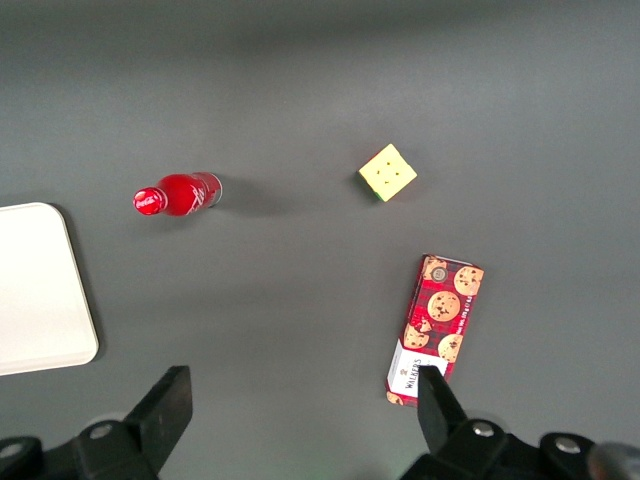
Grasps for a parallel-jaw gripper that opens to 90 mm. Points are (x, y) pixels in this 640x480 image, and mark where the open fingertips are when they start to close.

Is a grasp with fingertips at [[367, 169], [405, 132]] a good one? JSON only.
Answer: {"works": false, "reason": "finger_hits_object"}

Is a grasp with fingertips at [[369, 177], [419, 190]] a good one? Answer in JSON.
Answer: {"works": false, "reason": "finger_hits_object"}

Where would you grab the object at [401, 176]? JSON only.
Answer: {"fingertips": [[363, 191], [405, 155]]}

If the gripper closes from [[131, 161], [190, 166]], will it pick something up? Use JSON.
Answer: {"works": false, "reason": "misses"}

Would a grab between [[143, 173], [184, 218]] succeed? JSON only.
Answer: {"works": true}

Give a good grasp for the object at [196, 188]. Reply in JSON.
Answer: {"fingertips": [[165, 174], [168, 224]]}

